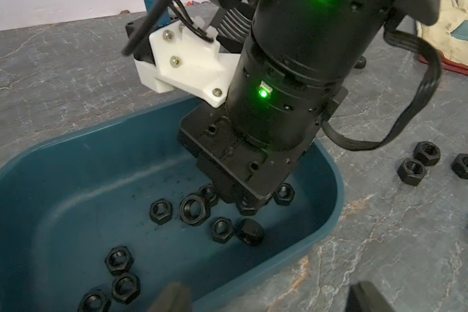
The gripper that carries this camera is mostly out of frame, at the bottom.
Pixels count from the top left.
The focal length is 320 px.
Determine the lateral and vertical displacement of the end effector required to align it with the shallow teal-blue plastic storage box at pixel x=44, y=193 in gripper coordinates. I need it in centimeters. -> left: 18.5, down: 8.4
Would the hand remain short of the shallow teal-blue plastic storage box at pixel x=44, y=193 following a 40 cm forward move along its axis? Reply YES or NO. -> NO
